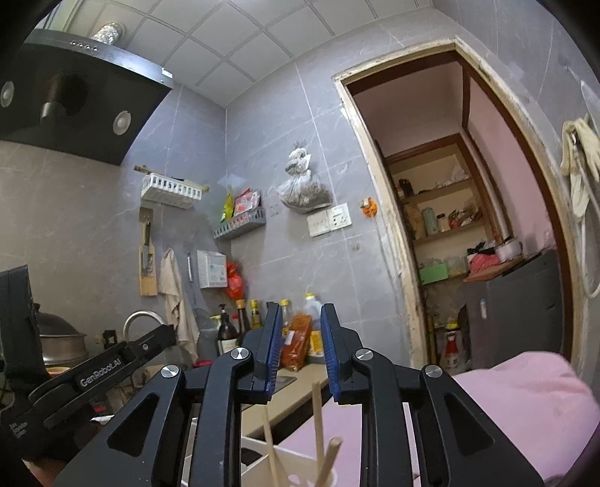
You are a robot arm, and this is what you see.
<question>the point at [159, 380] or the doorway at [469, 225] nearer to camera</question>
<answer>The point at [159, 380].</answer>
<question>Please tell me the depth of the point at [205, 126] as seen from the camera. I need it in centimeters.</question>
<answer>116.6 centimeters.</answer>
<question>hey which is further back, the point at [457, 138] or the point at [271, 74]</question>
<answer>The point at [457, 138].</answer>
